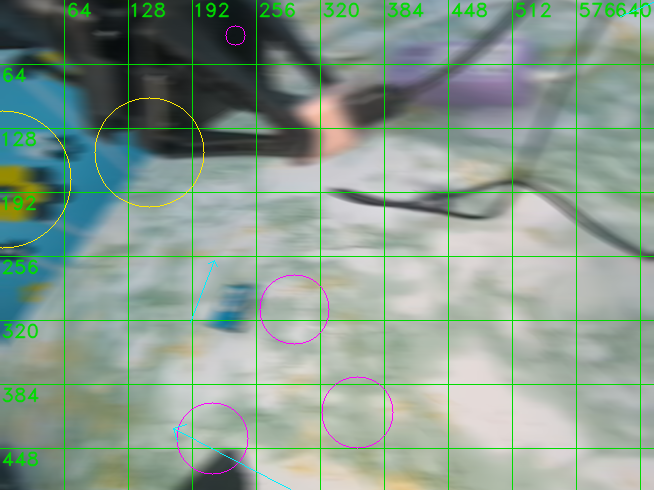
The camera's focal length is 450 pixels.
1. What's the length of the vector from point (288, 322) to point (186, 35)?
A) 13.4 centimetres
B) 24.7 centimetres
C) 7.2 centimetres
B
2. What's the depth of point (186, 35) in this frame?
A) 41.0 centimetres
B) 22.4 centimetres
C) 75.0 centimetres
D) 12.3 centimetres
B
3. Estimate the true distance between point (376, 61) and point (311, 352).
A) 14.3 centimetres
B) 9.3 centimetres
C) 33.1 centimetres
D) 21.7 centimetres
C
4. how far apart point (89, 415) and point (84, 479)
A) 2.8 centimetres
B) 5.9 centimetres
B
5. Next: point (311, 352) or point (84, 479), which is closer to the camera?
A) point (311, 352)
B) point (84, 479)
A
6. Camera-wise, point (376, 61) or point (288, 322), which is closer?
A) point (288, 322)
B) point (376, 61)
A
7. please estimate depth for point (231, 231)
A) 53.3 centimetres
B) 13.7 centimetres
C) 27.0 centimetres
A
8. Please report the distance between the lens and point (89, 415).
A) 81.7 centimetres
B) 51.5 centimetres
B
